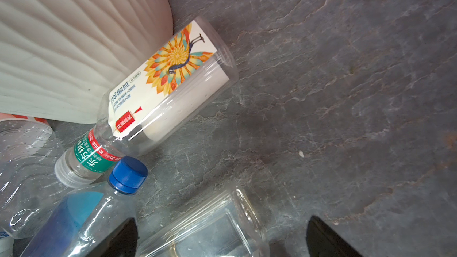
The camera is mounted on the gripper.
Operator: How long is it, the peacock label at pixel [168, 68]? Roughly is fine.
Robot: 115 mm
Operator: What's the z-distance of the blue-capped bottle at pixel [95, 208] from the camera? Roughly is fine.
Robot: 158 mm
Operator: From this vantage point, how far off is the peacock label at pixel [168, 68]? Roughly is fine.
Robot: 153 mm
